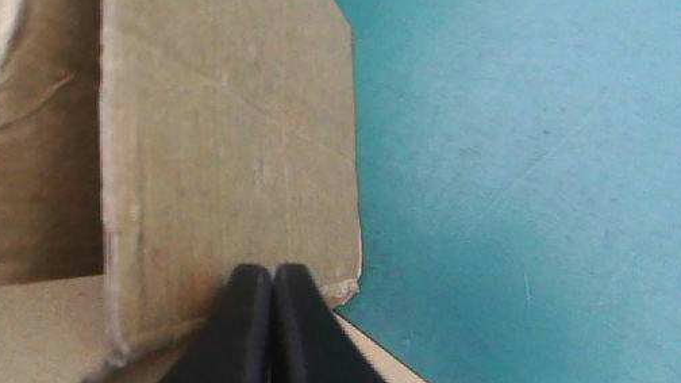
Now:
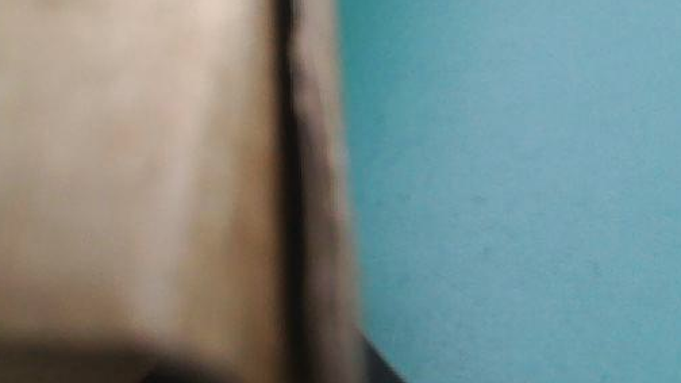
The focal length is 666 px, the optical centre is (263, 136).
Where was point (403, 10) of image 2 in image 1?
out of view
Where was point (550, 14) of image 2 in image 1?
out of view
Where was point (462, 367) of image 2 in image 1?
[480, 30]
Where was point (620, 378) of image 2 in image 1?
[603, 41]
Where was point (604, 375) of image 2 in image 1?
[590, 38]
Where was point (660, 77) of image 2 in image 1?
out of view
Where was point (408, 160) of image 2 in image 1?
out of view
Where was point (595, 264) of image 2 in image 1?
out of view
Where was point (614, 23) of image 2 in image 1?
out of view
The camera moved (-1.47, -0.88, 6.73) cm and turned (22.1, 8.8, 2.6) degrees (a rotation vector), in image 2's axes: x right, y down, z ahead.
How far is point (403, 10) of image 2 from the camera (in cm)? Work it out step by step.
Match in image 1: out of view, so can't triangulate
Estimated depth ≈ 25.9 cm
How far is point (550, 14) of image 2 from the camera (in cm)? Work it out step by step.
Match in image 1: out of view, so can't triangulate
Estimated depth ≈ 24.8 cm
